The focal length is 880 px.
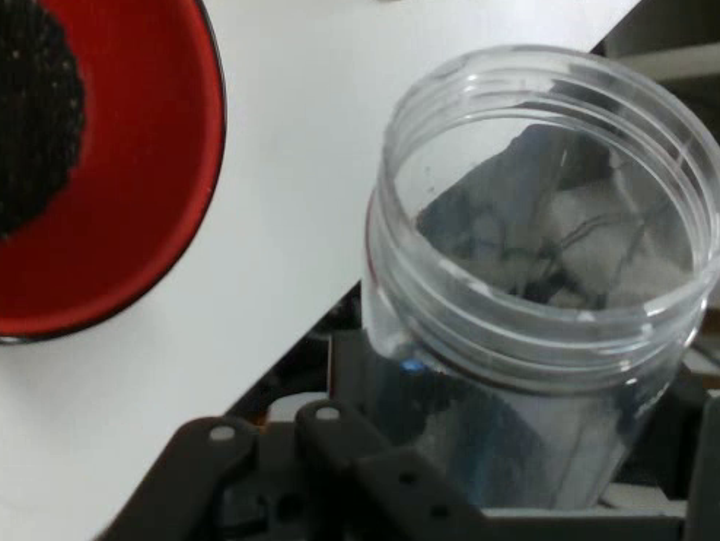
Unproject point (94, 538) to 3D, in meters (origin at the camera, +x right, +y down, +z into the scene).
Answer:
(-0.111, 0.112, 0.371)

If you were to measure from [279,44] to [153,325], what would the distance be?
0.491ft

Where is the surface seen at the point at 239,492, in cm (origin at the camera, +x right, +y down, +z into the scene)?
(-1.8, 3.3, 13.2)

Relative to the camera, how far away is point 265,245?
1.409ft

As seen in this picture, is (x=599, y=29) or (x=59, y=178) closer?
(x=59, y=178)

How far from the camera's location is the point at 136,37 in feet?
1.066

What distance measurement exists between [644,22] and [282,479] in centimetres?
135.8

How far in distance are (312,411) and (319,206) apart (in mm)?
317

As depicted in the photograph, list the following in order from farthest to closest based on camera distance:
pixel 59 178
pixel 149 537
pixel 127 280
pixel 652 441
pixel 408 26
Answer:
pixel 408 26 → pixel 59 178 → pixel 127 280 → pixel 652 441 → pixel 149 537

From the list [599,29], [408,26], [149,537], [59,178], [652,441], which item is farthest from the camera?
[599,29]

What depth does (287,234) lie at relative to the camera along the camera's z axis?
0.439 metres

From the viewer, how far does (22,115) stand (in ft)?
1.026

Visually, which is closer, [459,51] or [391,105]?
[391,105]

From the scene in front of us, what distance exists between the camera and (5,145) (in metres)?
0.309

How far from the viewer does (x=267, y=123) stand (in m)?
0.426

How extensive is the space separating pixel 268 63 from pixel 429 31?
128 mm

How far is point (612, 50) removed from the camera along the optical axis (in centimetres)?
140.5

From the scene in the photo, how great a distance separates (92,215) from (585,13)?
1.454 ft

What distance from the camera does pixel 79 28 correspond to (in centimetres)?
32.5

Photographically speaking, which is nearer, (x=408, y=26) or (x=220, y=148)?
(x=220, y=148)

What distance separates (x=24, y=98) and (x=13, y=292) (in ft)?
0.232

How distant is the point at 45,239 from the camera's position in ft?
1.047

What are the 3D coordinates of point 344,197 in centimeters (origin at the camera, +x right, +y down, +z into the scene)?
(-0.8, -3.9, 46.8)
